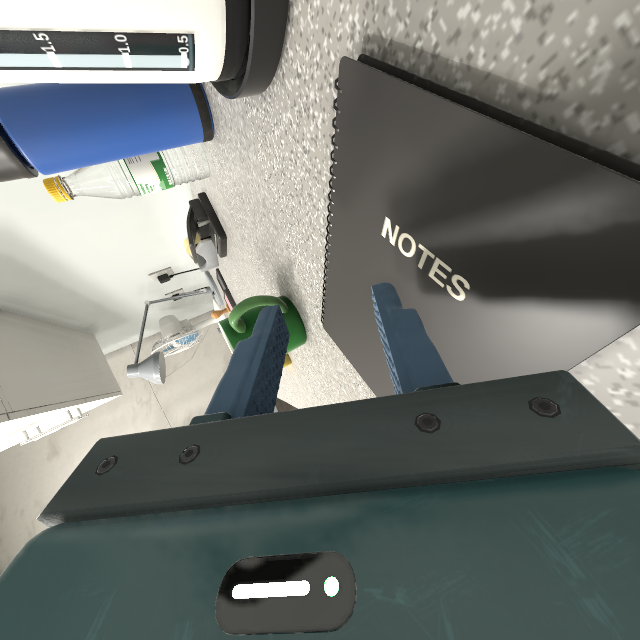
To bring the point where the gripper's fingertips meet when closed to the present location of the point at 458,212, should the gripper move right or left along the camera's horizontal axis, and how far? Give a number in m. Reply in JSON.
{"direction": "right", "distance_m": 0.049}

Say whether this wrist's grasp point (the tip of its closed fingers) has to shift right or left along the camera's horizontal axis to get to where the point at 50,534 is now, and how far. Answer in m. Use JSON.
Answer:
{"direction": "left", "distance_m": 0.055}

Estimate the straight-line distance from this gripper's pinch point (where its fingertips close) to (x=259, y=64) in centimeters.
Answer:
16.4

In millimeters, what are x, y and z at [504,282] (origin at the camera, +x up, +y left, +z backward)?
(14, -69, -109)

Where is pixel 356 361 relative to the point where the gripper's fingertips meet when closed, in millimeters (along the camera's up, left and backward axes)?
(-41, -28, -108)

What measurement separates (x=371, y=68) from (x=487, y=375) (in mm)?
141

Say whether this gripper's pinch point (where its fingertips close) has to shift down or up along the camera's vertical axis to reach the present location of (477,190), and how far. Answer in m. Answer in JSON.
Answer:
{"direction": "up", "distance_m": 0.041}

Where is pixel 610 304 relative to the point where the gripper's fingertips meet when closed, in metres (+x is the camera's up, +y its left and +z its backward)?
(0.000, -0.079, 0.069)

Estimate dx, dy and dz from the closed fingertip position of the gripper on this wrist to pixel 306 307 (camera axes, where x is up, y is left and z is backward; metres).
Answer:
(0.011, 0.021, -0.200)

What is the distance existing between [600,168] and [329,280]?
0.18 meters

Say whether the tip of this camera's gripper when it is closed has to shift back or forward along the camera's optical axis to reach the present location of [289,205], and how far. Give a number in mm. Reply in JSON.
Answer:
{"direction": "forward", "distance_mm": 119}

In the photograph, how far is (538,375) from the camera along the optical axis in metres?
0.06

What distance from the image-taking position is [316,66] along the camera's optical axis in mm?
164

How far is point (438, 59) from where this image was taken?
0.11 meters

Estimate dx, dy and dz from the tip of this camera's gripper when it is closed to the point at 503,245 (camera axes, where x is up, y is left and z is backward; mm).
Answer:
(22, -60, 49)

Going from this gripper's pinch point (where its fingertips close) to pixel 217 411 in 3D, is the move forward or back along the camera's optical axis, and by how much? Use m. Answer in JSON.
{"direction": "back", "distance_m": 0.061}

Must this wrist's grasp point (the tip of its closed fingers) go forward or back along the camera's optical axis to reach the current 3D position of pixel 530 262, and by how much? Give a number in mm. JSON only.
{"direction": "back", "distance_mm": 55}

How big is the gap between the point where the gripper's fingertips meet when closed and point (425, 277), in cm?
5.1

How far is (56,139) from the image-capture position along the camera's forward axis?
0.29 m
